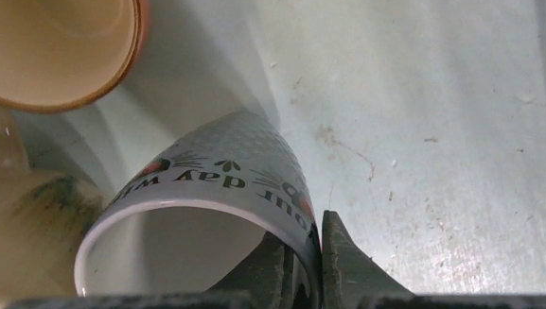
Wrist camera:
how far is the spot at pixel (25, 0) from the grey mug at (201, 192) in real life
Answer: Straight line: 4.6 inches.
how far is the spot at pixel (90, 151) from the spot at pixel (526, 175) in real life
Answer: Straight line: 9.1 inches.
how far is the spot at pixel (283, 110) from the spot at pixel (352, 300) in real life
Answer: Straight line: 5.4 inches.
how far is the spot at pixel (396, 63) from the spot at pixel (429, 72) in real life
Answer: Straight line: 0.7 inches.
